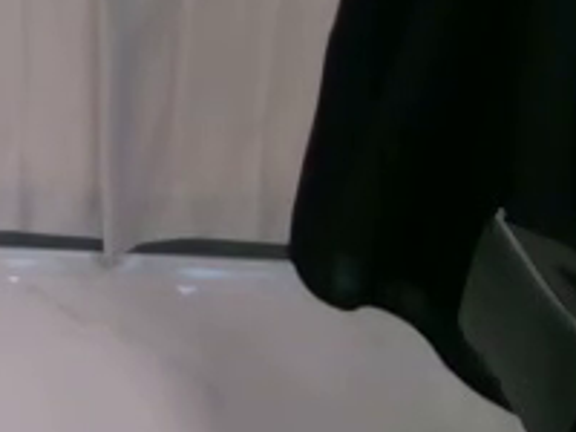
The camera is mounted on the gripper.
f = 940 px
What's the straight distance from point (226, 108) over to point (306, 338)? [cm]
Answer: 40.8 cm
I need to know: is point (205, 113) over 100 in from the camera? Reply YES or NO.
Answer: NO
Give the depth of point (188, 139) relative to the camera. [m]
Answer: 1.622 m
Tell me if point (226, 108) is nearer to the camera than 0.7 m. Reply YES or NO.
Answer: NO
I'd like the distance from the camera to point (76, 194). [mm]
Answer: 1601 mm
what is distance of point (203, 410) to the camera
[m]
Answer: 1.290 m
